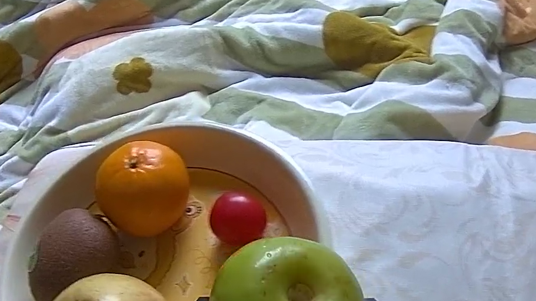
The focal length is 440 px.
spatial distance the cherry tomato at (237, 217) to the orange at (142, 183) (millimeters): 55
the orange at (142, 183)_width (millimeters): 55
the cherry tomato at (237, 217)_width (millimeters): 31
